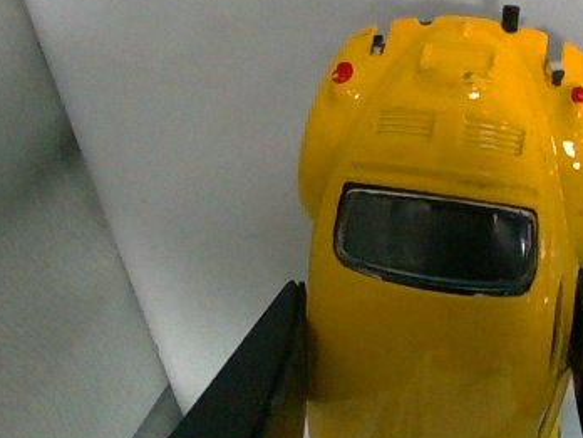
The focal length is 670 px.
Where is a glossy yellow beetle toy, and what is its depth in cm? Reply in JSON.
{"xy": [448, 289], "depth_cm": 8.1}
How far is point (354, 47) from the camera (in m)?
0.10
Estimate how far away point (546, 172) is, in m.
0.08
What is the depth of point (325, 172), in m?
0.09
